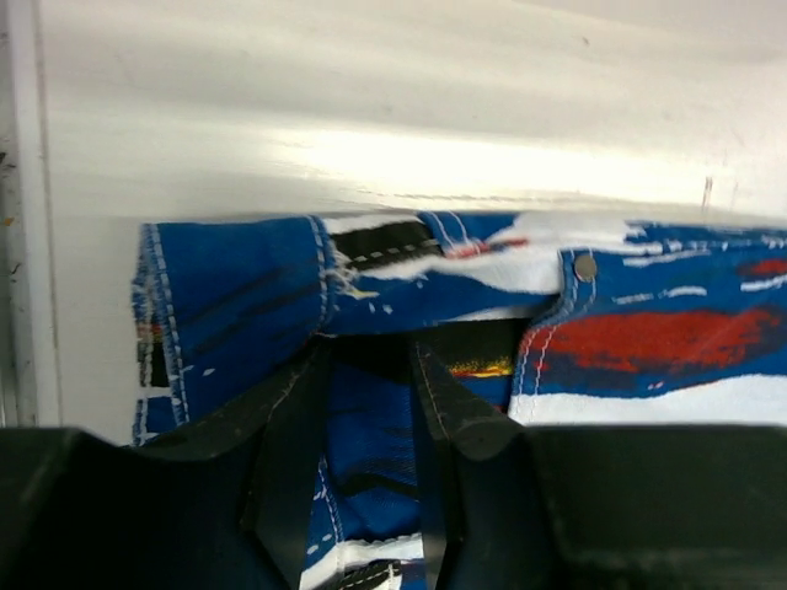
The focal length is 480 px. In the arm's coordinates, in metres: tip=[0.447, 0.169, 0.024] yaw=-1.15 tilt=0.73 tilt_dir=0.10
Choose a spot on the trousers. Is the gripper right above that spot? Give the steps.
Trousers: pixel (234, 295)
Spot straight below the gripper: (366, 354)
Error right in the image ≈ -0.038 m
Error up in the image ≈ 0.023 m
Image right, in the arm's axes = (cos(yaw), sin(yaw)) = (cos(-1.15), sin(-1.15)) = (0.408, -0.913)
Image up, in the arm's axes = (-sin(yaw), cos(yaw)) = (0.913, 0.408)
Move = error right * image right + error up * image up = -0.038 * (0.408, -0.913) + 0.023 * (0.913, 0.408) = (0.005, 0.044) m
New position = tip + move = (0.447, 0.169) + (0.005, 0.044) = (0.452, 0.213) m
Distance to move = sqrt(0.005^2 + 0.044^2) = 0.044 m
Lined up (within 0.02 m)? 0.044 >= 0.02, so no
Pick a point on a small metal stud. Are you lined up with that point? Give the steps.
Small metal stud: pixel (585, 264)
Spot straight below the gripper: (366, 354)
Error right in the image ≈ 0.068 m
Error up in the image ≈ 0.027 m
Image right, in the arm's axes = (cos(yaw), sin(yaw)) = (cos(-1.15), sin(-1.15)) = (0.408, -0.913)
Image up, in the arm's axes = (-sin(yaw), cos(yaw)) = (0.913, 0.408)
Move = error right * image right + error up * image up = 0.068 * (0.408, -0.913) + 0.027 * (0.913, 0.408) = (0.052, -0.051) m
New position = tip + move = (0.447, 0.169) + (0.052, -0.051) = (0.499, 0.118) m
Distance to move = sqrt(0.052^2 + (-0.051)^2) = 0.073 m
Lined up (within 0.02 m)? 0.073 >= 0.02, so no
